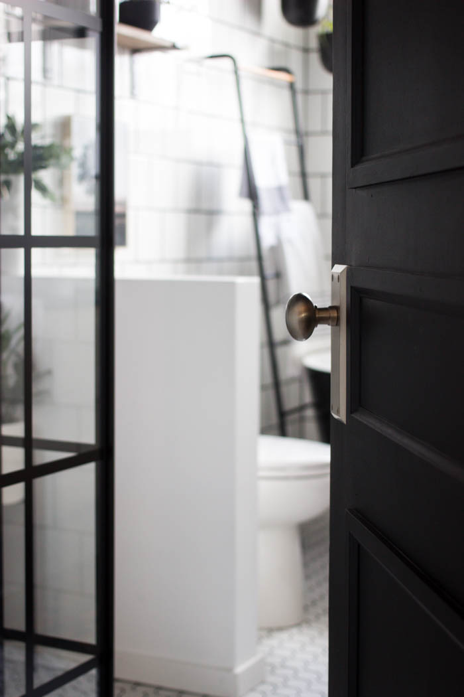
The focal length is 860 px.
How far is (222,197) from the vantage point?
2.97 metres

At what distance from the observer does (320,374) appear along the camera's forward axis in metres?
2.99

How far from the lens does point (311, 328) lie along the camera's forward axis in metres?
0.89

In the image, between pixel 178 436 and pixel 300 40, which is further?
pixel 300 40

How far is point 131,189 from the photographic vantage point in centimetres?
248

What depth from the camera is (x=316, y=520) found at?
326 cm

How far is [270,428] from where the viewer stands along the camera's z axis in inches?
129

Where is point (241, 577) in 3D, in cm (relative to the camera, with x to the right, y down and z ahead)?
(2, 52, 198)

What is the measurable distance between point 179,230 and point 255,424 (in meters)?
0.92

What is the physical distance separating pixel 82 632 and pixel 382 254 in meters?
1.03

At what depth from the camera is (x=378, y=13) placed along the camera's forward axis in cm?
80

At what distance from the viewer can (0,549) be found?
180 centimetres

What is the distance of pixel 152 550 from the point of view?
2.04 meters

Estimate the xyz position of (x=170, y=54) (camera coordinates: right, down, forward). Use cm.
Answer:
(-19, -90, 263)

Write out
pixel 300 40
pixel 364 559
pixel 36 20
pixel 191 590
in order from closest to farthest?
pixel 364 559 < pixel 36 20 < pixel 191 590 < pixel 300 40

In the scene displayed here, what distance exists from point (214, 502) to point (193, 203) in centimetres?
117

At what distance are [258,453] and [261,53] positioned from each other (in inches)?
62.8

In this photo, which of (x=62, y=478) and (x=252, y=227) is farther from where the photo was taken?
(x=252, y=227)

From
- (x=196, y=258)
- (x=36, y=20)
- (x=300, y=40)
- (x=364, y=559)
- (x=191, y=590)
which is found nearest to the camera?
(x=364, y=559)

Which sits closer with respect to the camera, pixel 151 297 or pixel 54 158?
pixel 54 158

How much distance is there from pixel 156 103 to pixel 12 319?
3.87ft

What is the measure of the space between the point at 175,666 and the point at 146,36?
1579 mm

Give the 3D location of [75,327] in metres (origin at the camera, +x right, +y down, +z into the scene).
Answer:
(-0.27, -0.04, 1.49)
